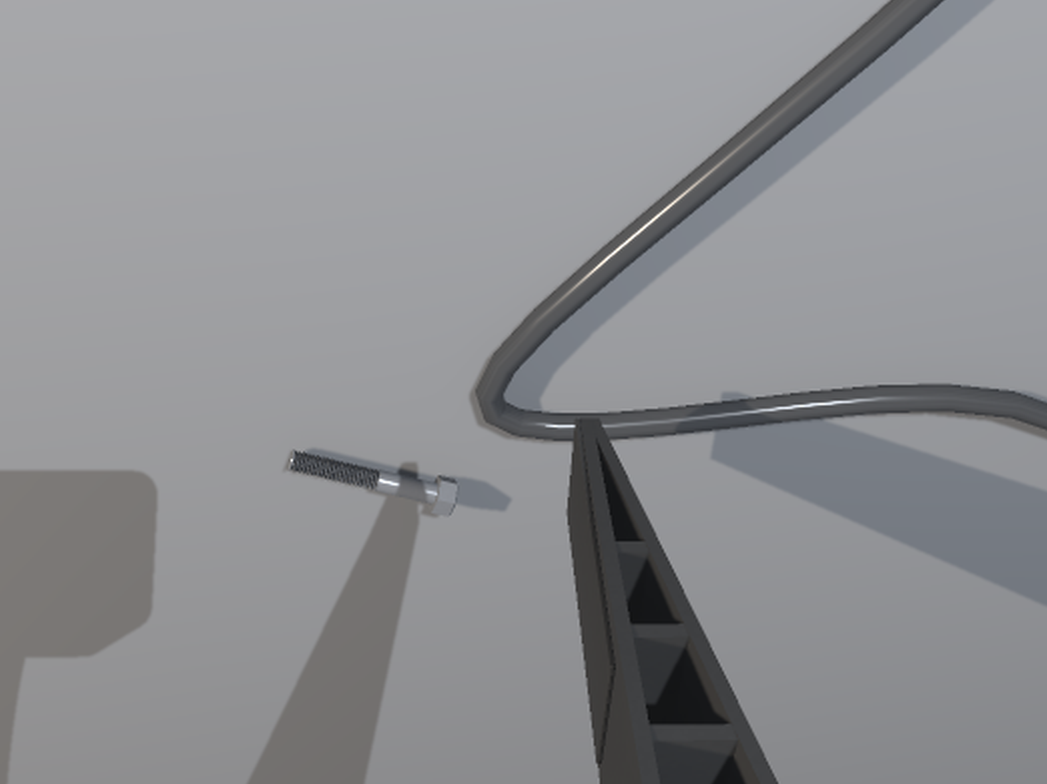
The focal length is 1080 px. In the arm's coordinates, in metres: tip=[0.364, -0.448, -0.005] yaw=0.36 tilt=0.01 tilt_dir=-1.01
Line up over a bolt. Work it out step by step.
Bolt: at (382, 482)
Where the gripper would land: (313, 195)
Gap right in the image ~ 0.010 m
Gap up in the image ~ -0.070 m
Image right, in the arm's axes = (cos(yaw), sin(yaw)) = (cos(0.36), sin(0.36)) = (0.936, 0.352)
Image up, in the arm's axes = (-sin(yaw), cos(yaw)) = (-0.352, 0.936)
Move = gap right * image right + gap up * image up = 0.010 * (0.936, 0.352) + (-0.070) * (-0.352, 0.936) = (0.034, -0.062) m
Goal = tip + move = (0.364, -0.448) + (0.034, -0.062) = (0.398, -0.510) m
Length of the move = sqrt(0.034**2 + (-0.062)**2) = 0.071 m
Lined up before the move (within 0.02 m)? 0.071 >= 0.02, so no
